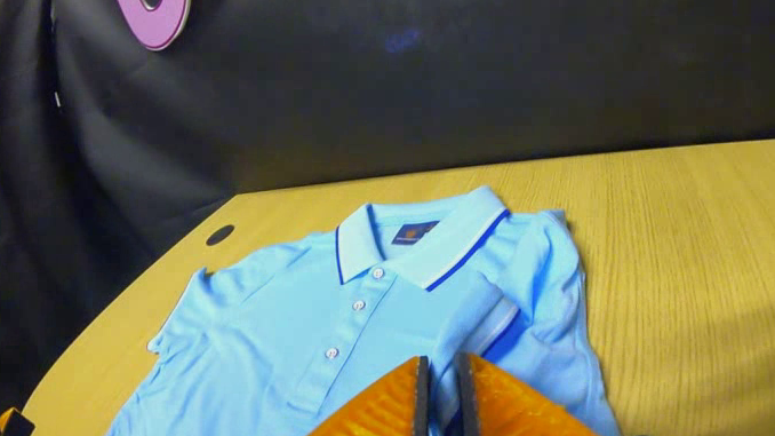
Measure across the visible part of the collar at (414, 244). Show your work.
True size ≈ 13.7 cm
Opposite edges: (337, 256), (488, 233)
Size in the image = √((488 - 337)² + (256 - 233)²) = 153 px
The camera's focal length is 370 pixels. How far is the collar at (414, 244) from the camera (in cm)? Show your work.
Depth = focal length × true size / size in the image = 370 × 13.7 / 153 = 33.1 cm
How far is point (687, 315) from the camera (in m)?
0.17
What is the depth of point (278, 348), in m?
0.24
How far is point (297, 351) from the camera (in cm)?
23.7
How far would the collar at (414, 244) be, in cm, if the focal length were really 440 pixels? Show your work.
Depth = focal length × true size / size in the image = 440 × 13.7 / 153 = 39.4 cm
